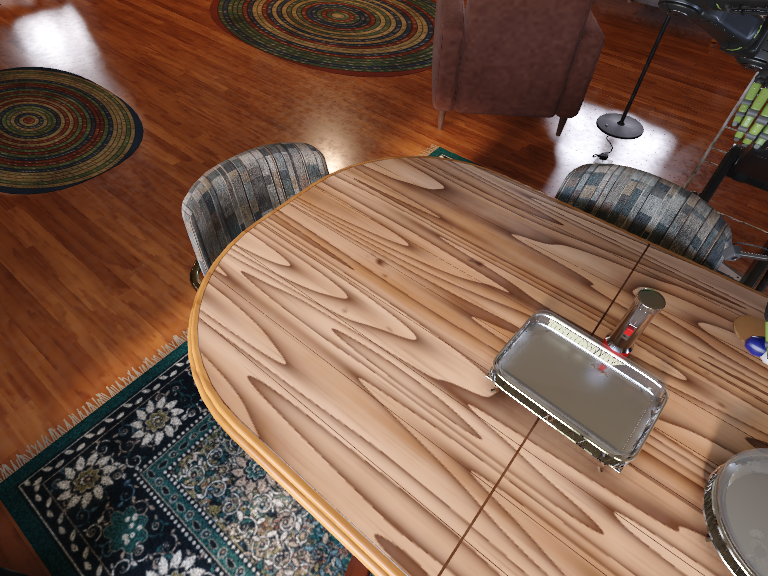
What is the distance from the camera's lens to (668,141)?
2796 mm

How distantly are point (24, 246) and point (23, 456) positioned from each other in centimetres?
106.8

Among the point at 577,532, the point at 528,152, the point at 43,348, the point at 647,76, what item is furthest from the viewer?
the point at 647,76

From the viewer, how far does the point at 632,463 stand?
2.663 feet

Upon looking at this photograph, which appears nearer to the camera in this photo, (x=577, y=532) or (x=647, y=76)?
(x=577, y=532)

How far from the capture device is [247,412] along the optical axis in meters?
0.858

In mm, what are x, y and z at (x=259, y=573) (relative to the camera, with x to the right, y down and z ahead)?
(-356, 816, 1336)

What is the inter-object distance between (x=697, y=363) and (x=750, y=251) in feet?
5.621

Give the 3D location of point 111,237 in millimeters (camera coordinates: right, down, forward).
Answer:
(-1279, -237, 2194)

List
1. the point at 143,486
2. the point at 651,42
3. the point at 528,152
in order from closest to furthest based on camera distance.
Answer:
the point at 143,486
the point at 528,152
the point at 651,42

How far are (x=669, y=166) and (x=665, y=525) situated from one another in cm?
245.6

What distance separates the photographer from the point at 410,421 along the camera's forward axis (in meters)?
0.853

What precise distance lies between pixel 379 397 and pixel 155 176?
2181 millimetres

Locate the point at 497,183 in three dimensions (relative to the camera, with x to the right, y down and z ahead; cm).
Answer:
(31.6, -29.1, 130.3)

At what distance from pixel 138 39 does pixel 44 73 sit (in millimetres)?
720

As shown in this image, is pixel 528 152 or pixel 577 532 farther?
pixel 528 152

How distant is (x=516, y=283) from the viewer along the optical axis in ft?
3.510

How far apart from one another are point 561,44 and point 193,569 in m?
2.694

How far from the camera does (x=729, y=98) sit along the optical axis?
123.64 inches

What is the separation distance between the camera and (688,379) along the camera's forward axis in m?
0.919

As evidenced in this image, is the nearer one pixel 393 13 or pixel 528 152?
pixel 528 152

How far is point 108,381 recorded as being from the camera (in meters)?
1.718

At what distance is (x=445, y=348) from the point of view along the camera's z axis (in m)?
0.955
